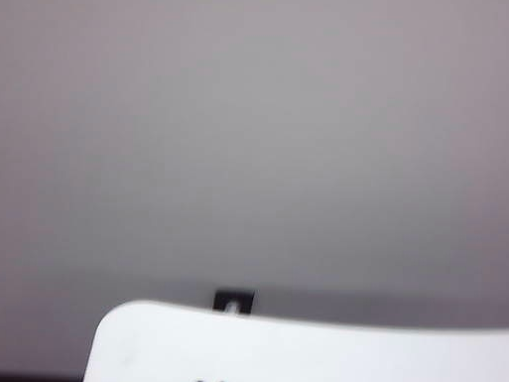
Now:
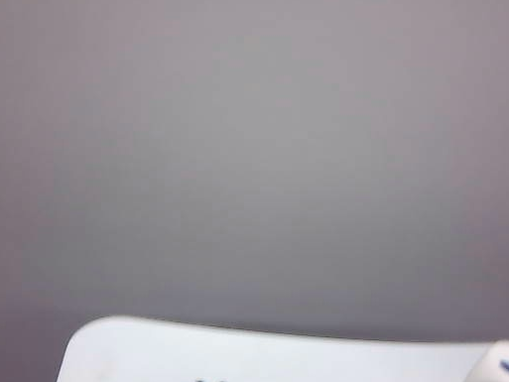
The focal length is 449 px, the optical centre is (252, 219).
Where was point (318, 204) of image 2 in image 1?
[342, 177]
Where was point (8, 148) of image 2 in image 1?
[40, 121]
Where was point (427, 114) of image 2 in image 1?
[461, 87]
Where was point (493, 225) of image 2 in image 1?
out of view
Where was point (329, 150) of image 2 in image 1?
[356, 124]
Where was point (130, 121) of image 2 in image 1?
[155, 96]
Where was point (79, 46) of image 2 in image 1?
[103, 21]
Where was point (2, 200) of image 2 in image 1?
[37, 170]
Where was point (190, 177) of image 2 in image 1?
[214, 150]
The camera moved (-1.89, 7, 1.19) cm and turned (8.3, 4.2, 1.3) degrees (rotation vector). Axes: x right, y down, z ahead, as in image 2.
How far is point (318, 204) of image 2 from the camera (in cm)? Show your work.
Match in image 1: (342, 177)
Lens distortion: small
Without the rotation = (342, 177) rotated by (-8.3, -4.2, -1.3) degrees = (308, 241)
Parallax in y = 241 − 204 = 37 px
Pixels from centre = 241 − 219 = 22 px
Depth = (focal length × move down − pixels from centre × move ahead) / parallax = (449 × 7 − 22 × 1.19) / 37 = (3143 − 26.18) / 37 = 3116.82 / 37 = 84.2 cm
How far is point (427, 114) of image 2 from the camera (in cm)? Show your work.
Match in image 1: (461, 87)
Lens distortion: small
Without the rotation = (461, 87) rotated by (-8.3, -4.2, -1.3) degrees = (414, 154)
Parallax in y = 154 − 114 = 40 px
Pixels from centre = 154 − 219 = -65 px
Depth = (focal length × move down − pixels from centre × move ahead) / parallax = (449 × 7 − (-65) × 1.19) / 40 = (3143 − (-77.35)) / 40 = 3220.35 / 40 = 80.5 cm
